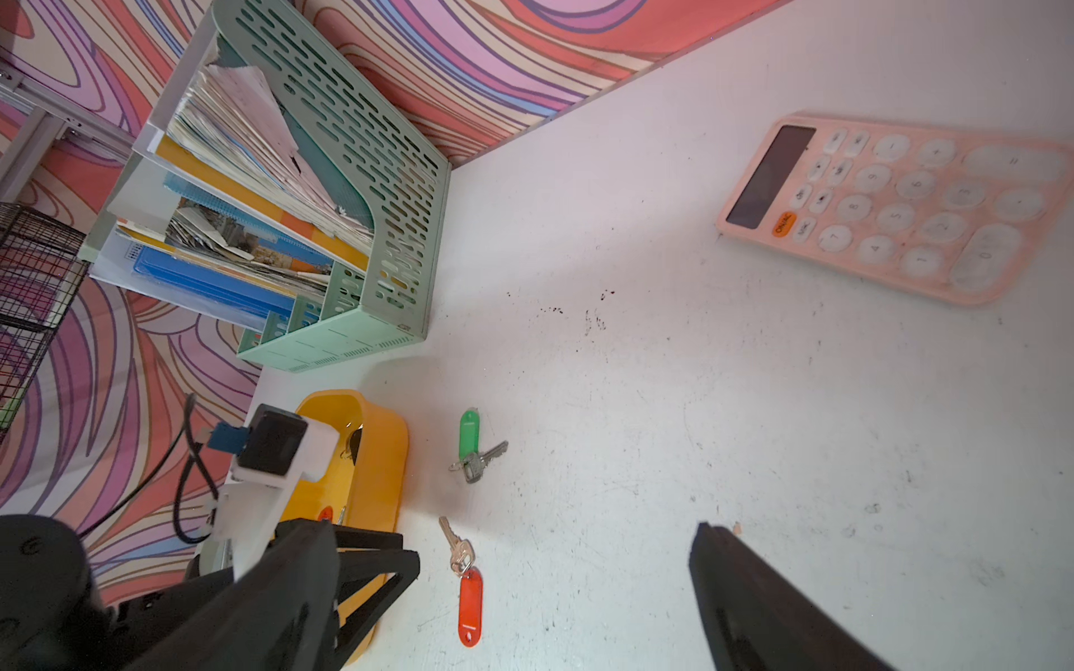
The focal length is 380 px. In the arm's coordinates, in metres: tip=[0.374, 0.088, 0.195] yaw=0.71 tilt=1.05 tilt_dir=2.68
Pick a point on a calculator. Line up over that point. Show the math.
Calculator: at (926, 211)
Where the gripper would land: (689, 542)
Offset right in the image ≈ 0.157 m
Offset up in the image ≈ 0.153 m
Image right, in the arm's axes = (cos(yaw), sin(yaw)) = (cos(0.71), sin(0.71)) = (0.758, 0.652)
Image up, in the arm's axes = (-sin(yaw), cos(yaw)) = (-0.652, 0.758)
Move = offset right · image right + offset up · image up = 0.157 · (0.758, 0.652) + 0.153 · (-0.652, 0.758) = (0.019, 0.218) m
Goal = tip + move = (0.374, 0.088) + (0.019, 0.218) = (0.393, 0.306) m
Distance to move = √(0.019² + 0.218²) = 0.219 m
Lined up before the move (within 0.02 m)? 0.219 ≥ 0.02, so no
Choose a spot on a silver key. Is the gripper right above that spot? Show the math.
Silver key: at (460, 546)
Where the gripper would land: (689, 542)
Offset right in the image ≈ -0.193 m
Offset up in the image ≈ -0.005 m
Image right, in the arm's axes = (cos(yaw), sin(yaw)) = (cos(0.71), sin(0.71)) = (0.758, 0.652)
Image up, in the arm's axes = (-sin(yaw), cos(yaw)) = (-0.652, 0.758)
Move = offset right · image right + offset up · image up = -0.193 · (0.758, 0.652) + (-0.005) · (-0.652, 0.758) = (-0.143, -0.130) m
Goal = tip + move = (0.374, 0.088) + (-0.143, -0.130) = (0.231, -0.042) m
Distance to move = √((-0.143)² + (-0.130)²) = 0.193 m
Lined up (within 0.02 m)? 0.193 ≥ 0.02, so no
